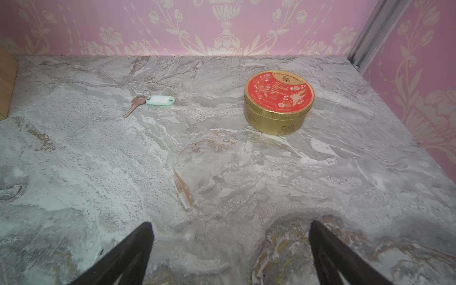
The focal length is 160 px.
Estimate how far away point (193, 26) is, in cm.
36.1
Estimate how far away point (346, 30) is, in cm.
36.5
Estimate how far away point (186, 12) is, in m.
0.343
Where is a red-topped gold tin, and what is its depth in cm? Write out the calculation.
Pixel: (279, 96)
Edge pixels: (244, 94), (309, 110)
Size in pixels = sqrt((309 - 244)**2 + (110 - 94)**2) = 67 px
Actual size ~ 8.8 cm
Distance from the camera = focal length * actual size / size in pixels = 160 * 8.8 / 67 = 21.0 cm
